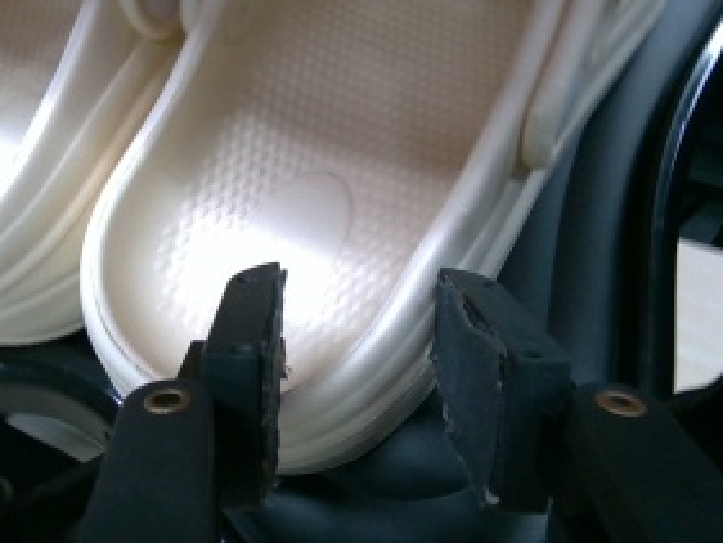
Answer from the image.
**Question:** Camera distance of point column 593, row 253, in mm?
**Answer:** 165 mm

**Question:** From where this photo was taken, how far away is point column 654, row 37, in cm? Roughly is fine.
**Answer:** 19 cm

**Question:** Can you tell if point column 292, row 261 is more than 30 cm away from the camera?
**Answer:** No

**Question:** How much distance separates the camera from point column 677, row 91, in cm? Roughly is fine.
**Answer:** 18 cm

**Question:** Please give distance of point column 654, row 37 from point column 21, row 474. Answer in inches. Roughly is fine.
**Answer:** 11 in

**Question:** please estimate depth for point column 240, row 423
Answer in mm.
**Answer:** 72 mm

